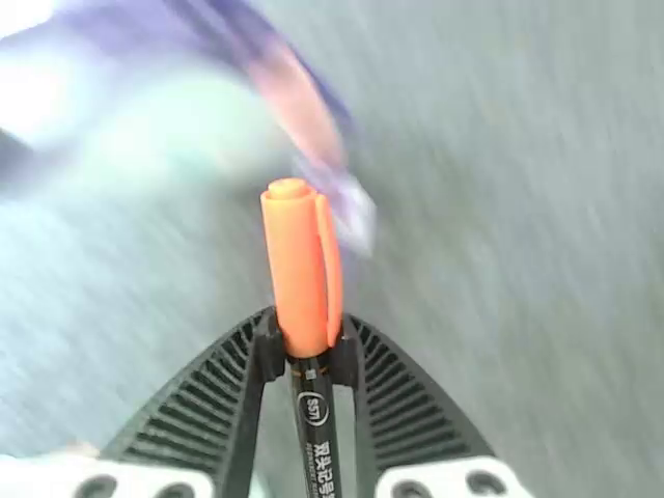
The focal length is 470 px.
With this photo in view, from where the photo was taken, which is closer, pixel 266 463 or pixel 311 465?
pixel 311 465

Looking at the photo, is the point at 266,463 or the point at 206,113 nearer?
the point at 266,463

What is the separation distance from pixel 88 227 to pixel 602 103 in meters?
0.389

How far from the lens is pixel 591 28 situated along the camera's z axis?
1.165 feet

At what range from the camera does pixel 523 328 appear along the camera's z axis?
0.294 metres

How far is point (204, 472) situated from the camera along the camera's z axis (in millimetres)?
79

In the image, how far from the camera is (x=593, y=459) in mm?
266

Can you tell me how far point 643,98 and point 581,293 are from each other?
15.4 cm

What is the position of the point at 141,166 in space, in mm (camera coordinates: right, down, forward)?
(-157, -65, 367)

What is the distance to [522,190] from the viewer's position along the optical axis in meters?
0.324

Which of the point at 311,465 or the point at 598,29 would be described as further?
the point at 598,29

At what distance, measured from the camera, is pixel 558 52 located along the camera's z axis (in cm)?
35.3

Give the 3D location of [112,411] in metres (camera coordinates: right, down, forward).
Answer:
(-0.151, 0.106, 0.309)

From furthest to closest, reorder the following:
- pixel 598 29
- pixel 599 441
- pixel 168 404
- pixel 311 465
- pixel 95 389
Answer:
pixel 598 29
pixel 95 389
pixel 599 441
pixel 311 465
pixel 168 404

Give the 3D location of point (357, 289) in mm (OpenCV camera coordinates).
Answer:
(10, 27, 315)

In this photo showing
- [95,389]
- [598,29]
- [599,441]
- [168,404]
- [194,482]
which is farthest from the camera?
[598,29]

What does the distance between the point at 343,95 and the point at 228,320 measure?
0.624 feet

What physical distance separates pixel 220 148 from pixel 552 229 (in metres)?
0.248

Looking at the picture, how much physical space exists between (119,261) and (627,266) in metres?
0.347

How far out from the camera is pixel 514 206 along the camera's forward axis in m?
0.320

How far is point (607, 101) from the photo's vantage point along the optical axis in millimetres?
336

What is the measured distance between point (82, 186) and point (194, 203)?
0.096 meters

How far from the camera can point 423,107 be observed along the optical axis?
0.352 metres
